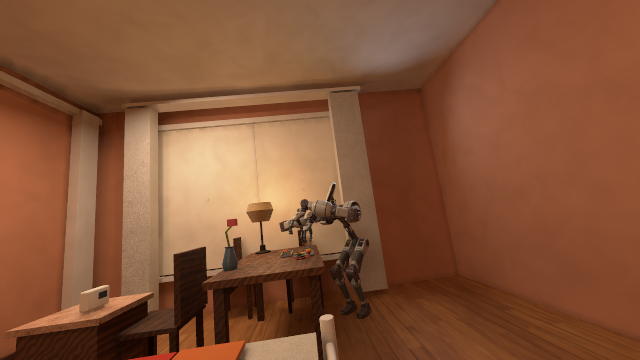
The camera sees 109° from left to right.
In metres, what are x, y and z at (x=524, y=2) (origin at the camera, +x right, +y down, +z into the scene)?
(1.828, -1.587, 2.057)

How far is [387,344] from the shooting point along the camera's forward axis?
185.1 cm

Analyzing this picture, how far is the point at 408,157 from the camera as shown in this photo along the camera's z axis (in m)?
3.647

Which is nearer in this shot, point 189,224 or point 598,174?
point 598,174

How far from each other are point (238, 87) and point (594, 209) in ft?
12.660

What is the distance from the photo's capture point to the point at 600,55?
159.3cm

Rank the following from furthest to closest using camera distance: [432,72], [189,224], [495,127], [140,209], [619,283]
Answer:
[432,72] > [189,224] > [140,209] > [495,127] > [619,283]

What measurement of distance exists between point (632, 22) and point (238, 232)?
13.058ft

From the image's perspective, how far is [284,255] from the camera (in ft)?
7.258

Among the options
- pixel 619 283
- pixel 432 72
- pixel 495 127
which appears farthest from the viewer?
pixel 432 72

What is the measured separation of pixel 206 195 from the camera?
3.310 metres

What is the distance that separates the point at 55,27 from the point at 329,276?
3894 millimetres

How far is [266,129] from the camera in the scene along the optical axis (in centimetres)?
353.0

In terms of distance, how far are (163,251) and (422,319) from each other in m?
3.281

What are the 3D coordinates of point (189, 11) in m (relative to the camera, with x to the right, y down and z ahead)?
(-1.162, -1.501, 2.049)

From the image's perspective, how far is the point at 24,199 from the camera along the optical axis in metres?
2.456

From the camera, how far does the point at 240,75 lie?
2994mm

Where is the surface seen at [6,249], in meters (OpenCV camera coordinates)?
(-3.089, 0.685, 2.267)

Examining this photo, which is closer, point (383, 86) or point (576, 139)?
point (576, 139)

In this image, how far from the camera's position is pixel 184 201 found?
327.7 centimetres

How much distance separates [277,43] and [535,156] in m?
2.793

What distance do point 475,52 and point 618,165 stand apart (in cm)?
177.0

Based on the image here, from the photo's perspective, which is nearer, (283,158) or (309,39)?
(309,39)
